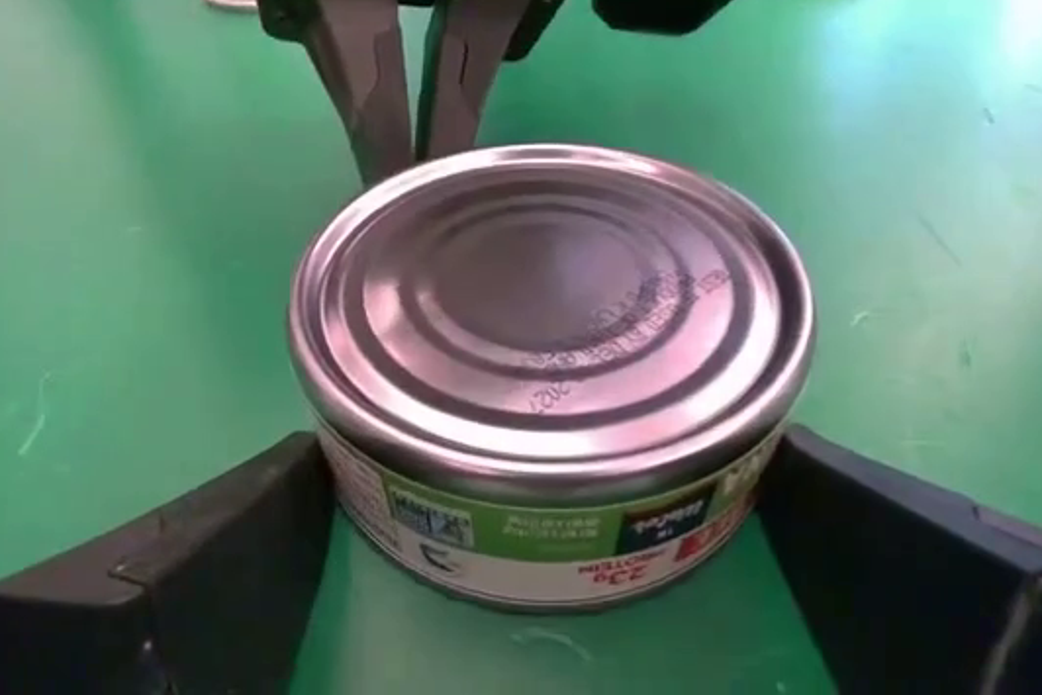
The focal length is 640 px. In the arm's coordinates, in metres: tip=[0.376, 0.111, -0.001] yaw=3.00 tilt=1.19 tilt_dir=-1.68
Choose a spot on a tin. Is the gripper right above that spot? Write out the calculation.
Tin: pixel (551, 372)
Spot straight below the gripper: (549, 452)
Gap right in the picture ~ 0.000 m
Gap up in the picture ~ -0.011 m, after correcting for the viewing angle (in raw pixels, the point is above the landing spot)
Picture right, in the arm's axes = (cos(yaw), sin(yaw)) = (cos(3.00), sin(3.00)) = (-0.990, 0.141)
Picture up, in the arm's axes = (-sin(yaw), cos(yaw)) = (-0.141, -0.990)
Move = gap right * picture right + gap up * picture up = 0.000 * (-0.990, 0.141) + (-0.011) * (-0.141, -0.990) = (0.002, 0.011) m
Target = tip + move = (0.376, 0.111) + (0.002, 0.011) = (0.378, 0.122) m
Distance to move = sqrt(0.002**2 + 0.011**2) = 0.011 m
Lined up (within 0.02 m)? 0.011 < 0.02, so yes
